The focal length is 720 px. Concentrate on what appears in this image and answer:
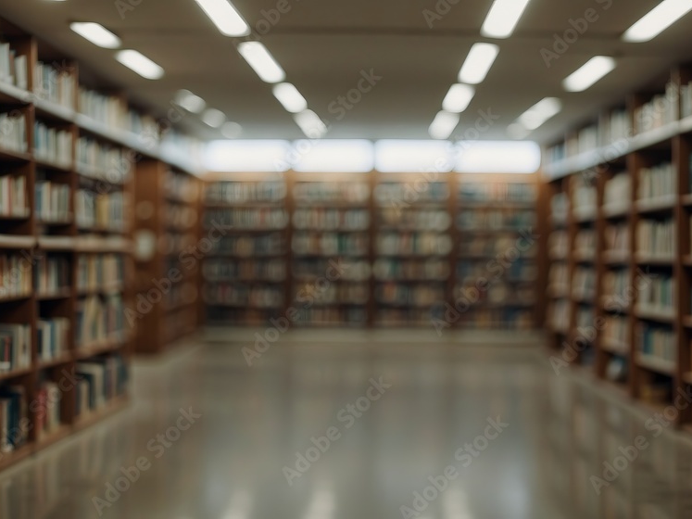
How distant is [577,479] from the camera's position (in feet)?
15.1

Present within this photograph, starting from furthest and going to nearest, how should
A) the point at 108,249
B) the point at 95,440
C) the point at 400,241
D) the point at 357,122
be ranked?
the point at 400,241 > the point at 357,122 > the point at 108,249 > the point at 95,440

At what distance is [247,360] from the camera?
9959mm

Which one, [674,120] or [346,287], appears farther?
[346,287]

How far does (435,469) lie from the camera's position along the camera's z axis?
4.87 m

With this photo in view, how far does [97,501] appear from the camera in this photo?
428cm

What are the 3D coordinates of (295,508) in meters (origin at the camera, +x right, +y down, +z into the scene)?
(-0.28, 1.41, 4.13)

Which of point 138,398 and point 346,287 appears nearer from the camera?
point 138,398

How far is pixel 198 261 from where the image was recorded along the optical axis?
1230 cm

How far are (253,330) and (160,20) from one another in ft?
25.2

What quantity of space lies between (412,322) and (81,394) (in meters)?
6.80

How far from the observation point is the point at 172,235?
10.8 meters

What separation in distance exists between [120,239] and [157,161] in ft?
7.89

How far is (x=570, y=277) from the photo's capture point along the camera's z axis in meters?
9.56

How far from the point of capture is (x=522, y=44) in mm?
5638

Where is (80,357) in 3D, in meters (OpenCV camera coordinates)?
(-2.29, 0.84, 6.35)

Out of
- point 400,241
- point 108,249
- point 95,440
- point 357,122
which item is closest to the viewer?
point 95,440

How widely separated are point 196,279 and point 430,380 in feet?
17.3

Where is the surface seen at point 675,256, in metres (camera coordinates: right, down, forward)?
(2.86, -0.03, 6.15)

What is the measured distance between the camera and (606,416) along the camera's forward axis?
651 centimetres

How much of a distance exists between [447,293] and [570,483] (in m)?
7.67

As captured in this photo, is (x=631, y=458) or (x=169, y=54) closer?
(x=631, y=458)

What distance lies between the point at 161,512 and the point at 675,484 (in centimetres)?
315
